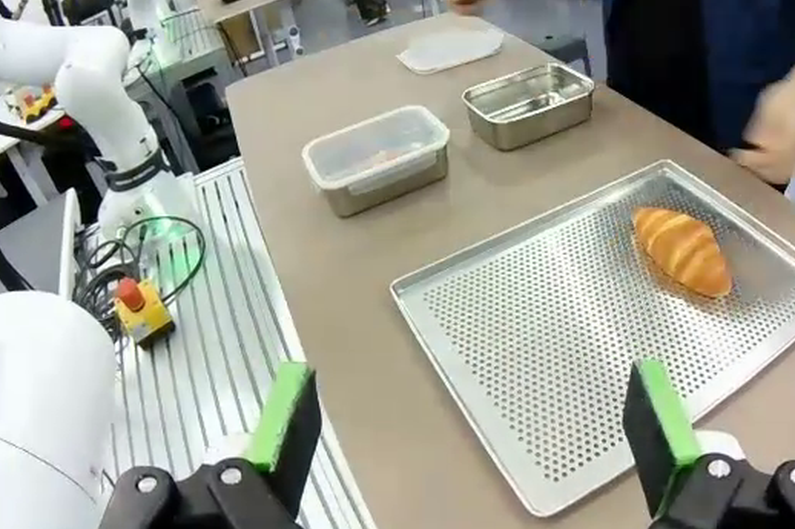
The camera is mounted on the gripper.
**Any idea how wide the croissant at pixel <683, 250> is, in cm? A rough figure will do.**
7 centimeters.

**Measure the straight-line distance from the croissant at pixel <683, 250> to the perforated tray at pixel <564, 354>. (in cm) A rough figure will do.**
16 centimeters.

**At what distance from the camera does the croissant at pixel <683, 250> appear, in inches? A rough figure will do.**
21 inches.

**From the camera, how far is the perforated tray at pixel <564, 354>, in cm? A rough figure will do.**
51 centimeters.

